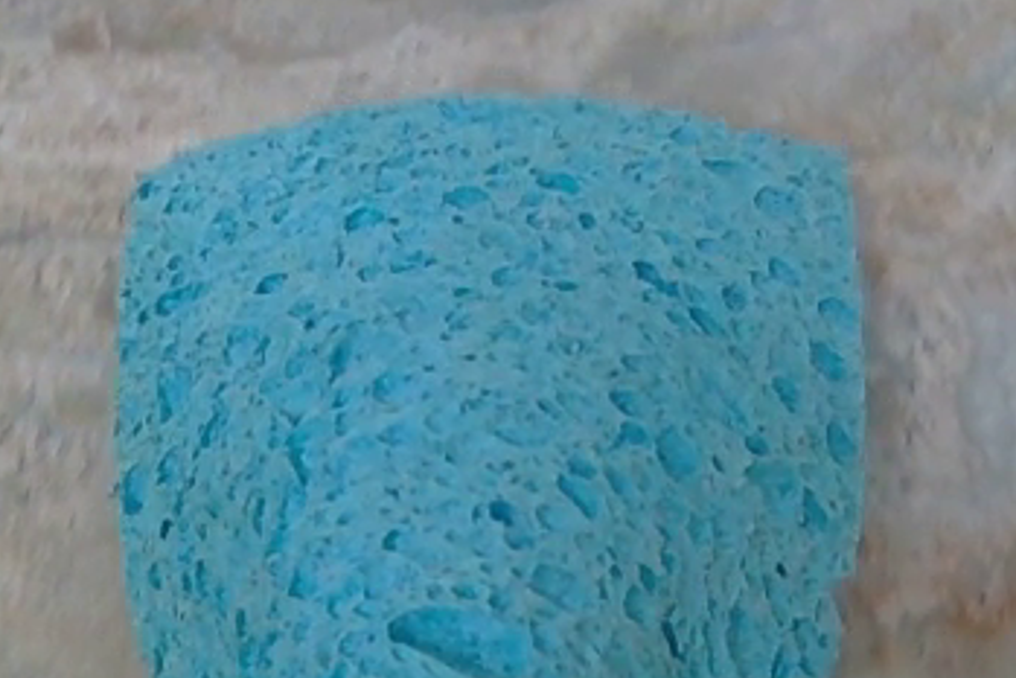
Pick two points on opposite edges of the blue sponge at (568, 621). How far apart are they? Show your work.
Real span ≈ 6.1 cm
Edges: (138, 621), (836, 621)
Span in pixels = 836 - 138 = 698 px
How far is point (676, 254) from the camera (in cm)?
10.5
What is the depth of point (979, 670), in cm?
10.5
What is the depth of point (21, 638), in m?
0.115
